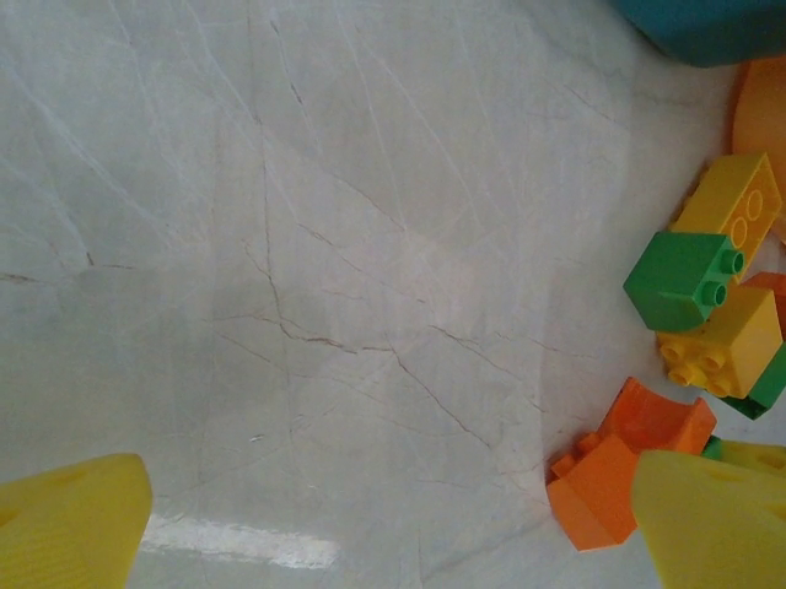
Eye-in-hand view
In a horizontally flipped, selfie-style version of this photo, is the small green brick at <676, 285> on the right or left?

Left.

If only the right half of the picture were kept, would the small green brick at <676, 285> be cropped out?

No.

